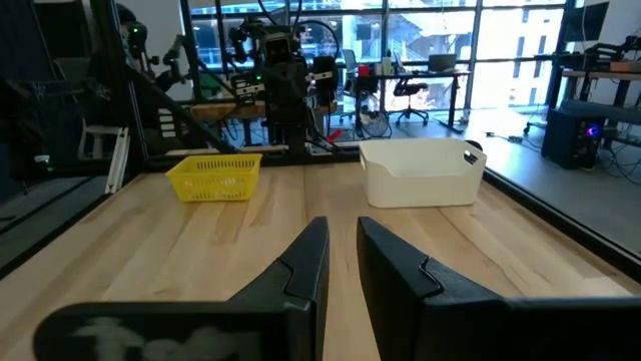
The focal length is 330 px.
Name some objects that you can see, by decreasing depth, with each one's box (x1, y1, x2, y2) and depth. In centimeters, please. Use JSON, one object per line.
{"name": "black office chair", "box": [394, 79, 429, 126], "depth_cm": 419.6}
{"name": "laptop", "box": [429, 54, 457, 72], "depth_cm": 411.3}
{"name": "black desk", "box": [355, 70, 471, 134], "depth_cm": 385.1}
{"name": "black monitor", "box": [563, 2, 609, 42], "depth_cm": 336.6}
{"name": "black computer tower", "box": [541, 110, 605, 169], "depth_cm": 289.9}
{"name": "white plastic bin", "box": [360, 138, 487, 208], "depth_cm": 63.5}
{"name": "yellow plastic basket", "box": [166, 154, 262, 202], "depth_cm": 55.3}

